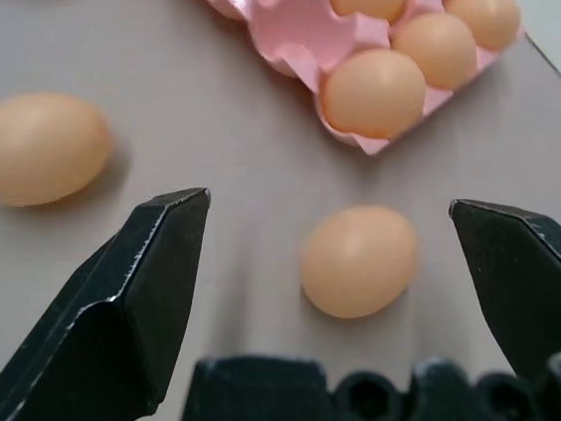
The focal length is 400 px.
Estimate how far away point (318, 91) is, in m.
0.168
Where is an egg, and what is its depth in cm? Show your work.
Pixel: (53, 141)
Opposite edges: (52, 94), (52, 201)
Span in pixels = 201 - 94 = 107 px
Physical span ≈ 3.7 cm
Distance = focal length · physical span / span in pixels = 400 · 3.7 / 107 = 13.8 cm
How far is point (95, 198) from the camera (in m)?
0.149
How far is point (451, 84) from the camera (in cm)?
18.5
